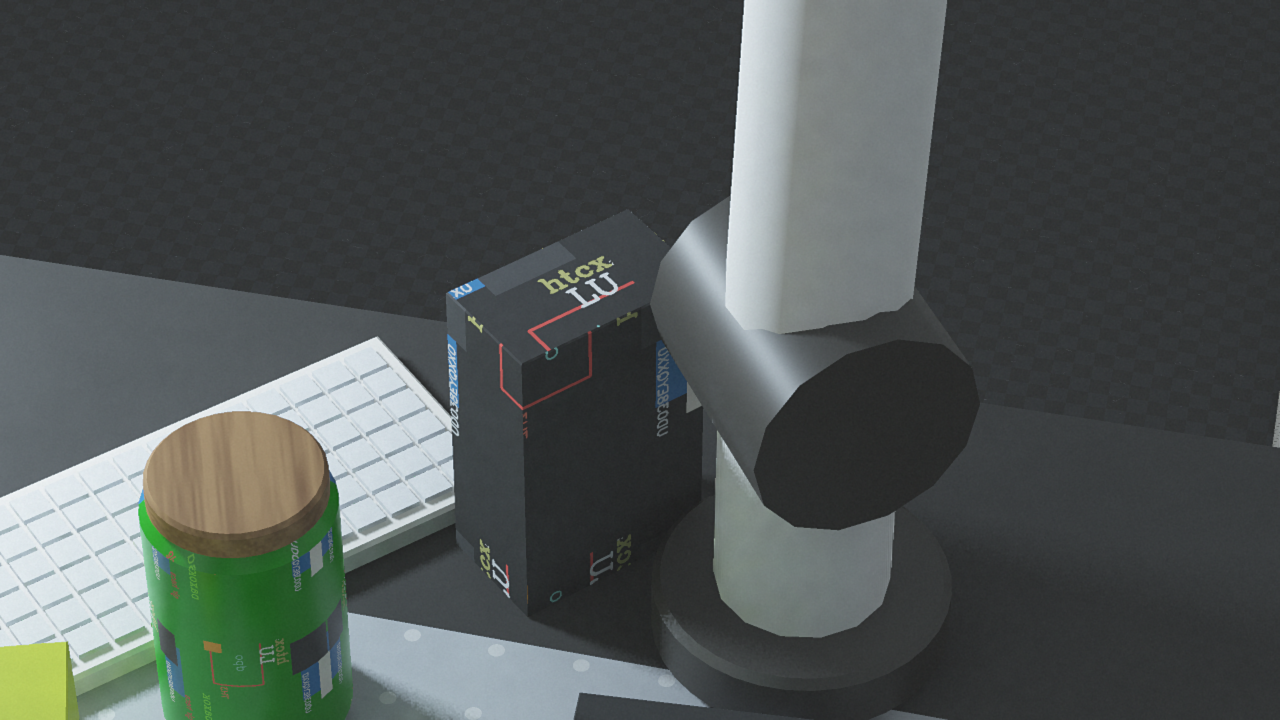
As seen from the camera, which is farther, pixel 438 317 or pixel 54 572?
pixel 438 317

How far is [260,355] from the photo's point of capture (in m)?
1.89

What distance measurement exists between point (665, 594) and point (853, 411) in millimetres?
183

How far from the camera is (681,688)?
67.63 inches

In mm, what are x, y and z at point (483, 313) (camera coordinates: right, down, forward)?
(-72, -21, 1667)

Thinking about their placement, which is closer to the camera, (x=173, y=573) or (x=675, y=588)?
(x=173, y=573)

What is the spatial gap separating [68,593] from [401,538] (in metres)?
0.16

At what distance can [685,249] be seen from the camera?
5.349 feet

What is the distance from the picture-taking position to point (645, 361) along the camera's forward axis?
1.69 m

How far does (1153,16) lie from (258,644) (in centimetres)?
217.1

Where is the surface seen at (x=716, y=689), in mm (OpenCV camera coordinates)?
(36, 153, 1694)

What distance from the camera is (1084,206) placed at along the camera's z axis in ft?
11.18

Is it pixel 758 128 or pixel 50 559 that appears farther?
pixel 50 559

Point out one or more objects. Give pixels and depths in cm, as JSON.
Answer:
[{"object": "jar", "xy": [246, 572], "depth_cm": 158.9}]

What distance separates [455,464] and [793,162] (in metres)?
0.31

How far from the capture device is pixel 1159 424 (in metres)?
3.19

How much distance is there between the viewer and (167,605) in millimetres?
1620

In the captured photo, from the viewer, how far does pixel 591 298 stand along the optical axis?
5.494ft
